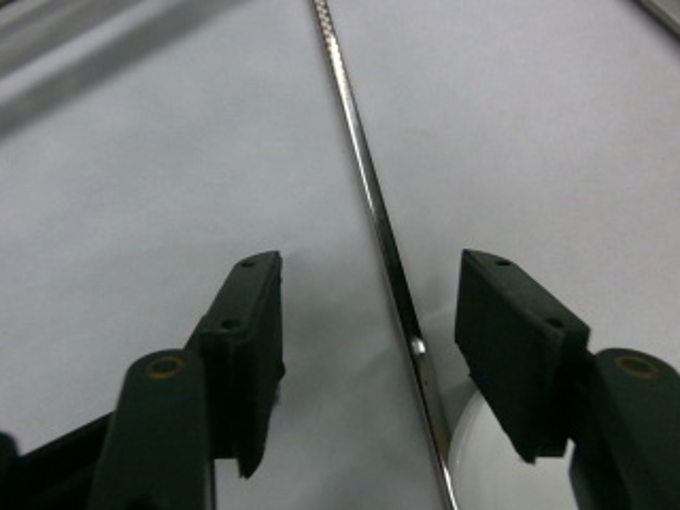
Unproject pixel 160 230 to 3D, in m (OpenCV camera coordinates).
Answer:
(-0.043, -0.006, 0.109)

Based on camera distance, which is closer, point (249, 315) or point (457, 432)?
point (249, 315)

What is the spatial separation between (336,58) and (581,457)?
3.87 inches

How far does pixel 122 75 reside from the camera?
107mm

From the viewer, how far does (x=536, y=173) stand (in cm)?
12.3

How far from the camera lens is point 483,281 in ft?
0.276

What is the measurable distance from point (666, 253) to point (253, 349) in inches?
4.76

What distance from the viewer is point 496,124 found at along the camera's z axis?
12.1 cm

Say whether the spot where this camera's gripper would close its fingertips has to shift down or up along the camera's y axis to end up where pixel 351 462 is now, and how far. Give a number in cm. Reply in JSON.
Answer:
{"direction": "down", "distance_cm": 4.5}

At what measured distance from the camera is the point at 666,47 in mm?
127

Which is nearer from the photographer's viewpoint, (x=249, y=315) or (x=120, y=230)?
(x=249, y=315)

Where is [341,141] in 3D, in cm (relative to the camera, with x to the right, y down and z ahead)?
(0.0, -2.8, 11.5)

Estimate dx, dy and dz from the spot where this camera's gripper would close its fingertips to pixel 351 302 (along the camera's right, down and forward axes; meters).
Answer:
(-0.005, 0.004, 0.003)

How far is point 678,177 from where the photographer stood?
12.9cm

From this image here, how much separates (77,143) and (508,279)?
9.9 cm

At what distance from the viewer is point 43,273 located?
10.6 cm

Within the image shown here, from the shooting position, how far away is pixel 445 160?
119 millimetres

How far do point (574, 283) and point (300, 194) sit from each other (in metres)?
0.078

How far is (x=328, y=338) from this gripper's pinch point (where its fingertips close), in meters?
0.018

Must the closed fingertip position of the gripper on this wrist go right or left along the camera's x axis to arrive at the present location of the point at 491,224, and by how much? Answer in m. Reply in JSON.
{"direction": "right", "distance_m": 0.032}

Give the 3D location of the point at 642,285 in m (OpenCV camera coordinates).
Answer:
(0.084, 0.009, 0.128)

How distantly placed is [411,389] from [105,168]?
9.3 cm

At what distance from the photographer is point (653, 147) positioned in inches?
5.02

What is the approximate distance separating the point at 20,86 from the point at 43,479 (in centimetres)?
9.0
